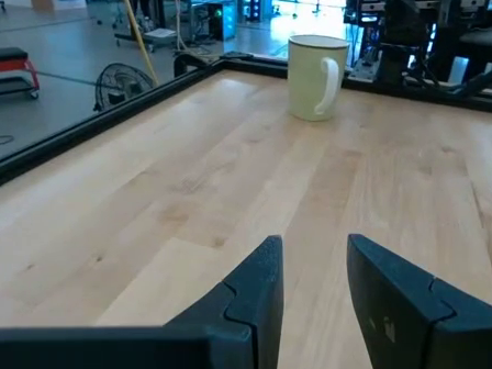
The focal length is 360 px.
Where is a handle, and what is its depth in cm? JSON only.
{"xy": [328, 65], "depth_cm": 50.1}
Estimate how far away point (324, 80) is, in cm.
52.8
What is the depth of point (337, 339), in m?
0.249
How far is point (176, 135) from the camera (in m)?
0.505
